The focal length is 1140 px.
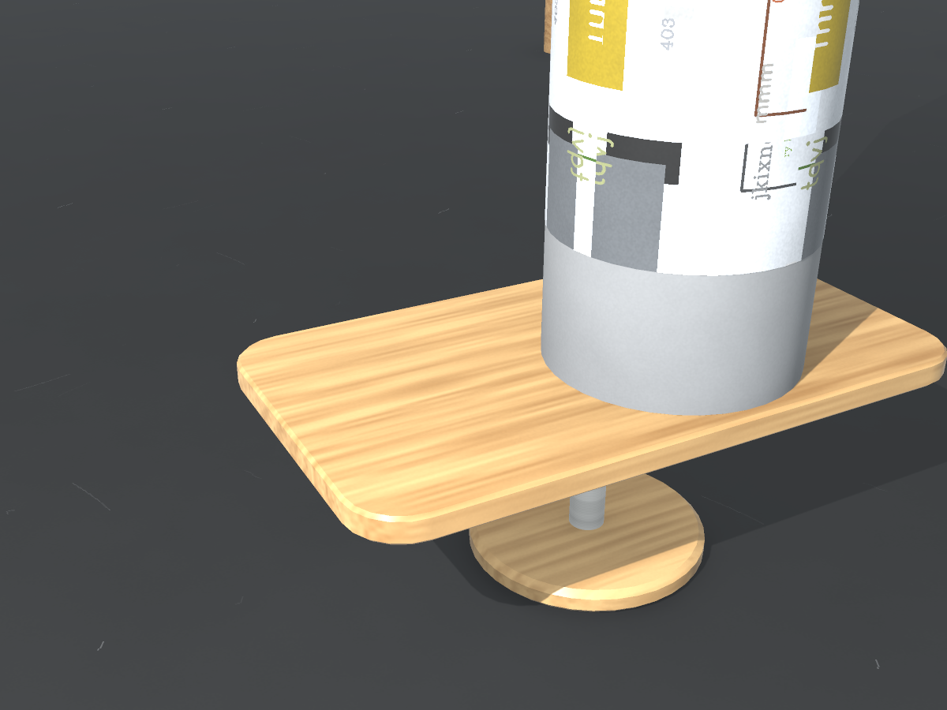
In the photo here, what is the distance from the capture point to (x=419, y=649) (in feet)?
1.056

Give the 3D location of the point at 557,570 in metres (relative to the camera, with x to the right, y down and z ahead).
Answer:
(0.025, 0.064, 0.341)

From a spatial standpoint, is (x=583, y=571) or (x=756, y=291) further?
(x=583, y=571)

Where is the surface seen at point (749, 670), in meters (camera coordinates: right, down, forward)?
(0.076, 0.087, 0.315)

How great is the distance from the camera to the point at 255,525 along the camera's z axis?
1.231ft

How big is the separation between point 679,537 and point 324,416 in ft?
0.408

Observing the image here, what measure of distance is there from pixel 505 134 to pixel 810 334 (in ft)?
1.556

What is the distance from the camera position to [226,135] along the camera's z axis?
2.579 ft

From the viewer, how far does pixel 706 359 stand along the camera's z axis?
0.967 ft

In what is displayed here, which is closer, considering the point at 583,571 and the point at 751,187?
the point at 751,187

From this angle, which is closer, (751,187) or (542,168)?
(751,187)

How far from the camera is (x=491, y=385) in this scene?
317 millimetres

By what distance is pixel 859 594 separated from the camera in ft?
1.131

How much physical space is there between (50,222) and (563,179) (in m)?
0.423

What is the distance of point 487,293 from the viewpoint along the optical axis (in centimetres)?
37.4

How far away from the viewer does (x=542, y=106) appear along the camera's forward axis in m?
0.859

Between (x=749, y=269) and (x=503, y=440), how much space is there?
0.075 meters

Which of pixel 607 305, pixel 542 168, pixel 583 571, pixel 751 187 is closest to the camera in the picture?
pixel 751 187

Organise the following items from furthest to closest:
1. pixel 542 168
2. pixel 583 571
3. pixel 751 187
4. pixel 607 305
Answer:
pixel 542 168 → pixel 583 571 → pixel 607 305 → pixel 751 187

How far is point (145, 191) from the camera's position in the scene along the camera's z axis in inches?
26.71

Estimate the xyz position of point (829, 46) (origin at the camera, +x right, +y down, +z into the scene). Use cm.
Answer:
(8.4, -7.3, 26.9)

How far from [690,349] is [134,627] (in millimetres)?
177

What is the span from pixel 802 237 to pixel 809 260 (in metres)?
0.010
